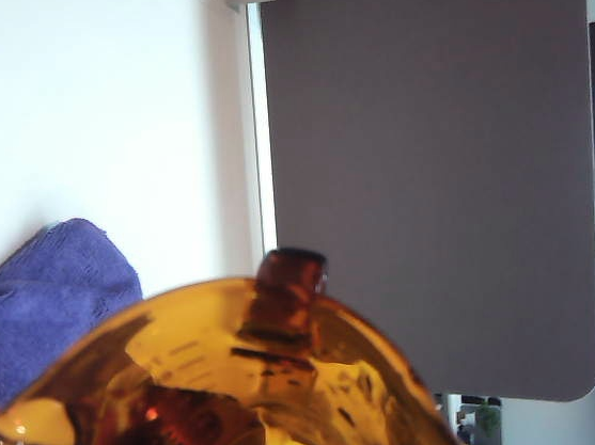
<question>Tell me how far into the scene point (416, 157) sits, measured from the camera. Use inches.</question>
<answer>Roughly 19.5 in</answer>
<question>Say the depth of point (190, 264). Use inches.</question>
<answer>Roughly 17.1 in</answer>
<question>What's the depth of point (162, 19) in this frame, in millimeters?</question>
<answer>Roughly 419 mm</answer>
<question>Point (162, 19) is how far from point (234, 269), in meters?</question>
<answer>Roughly 0.246 m</answer>
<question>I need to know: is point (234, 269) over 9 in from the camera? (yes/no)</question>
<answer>Yes</answer>
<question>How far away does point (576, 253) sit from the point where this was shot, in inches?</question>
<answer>Roughly 17.7 in</answer>
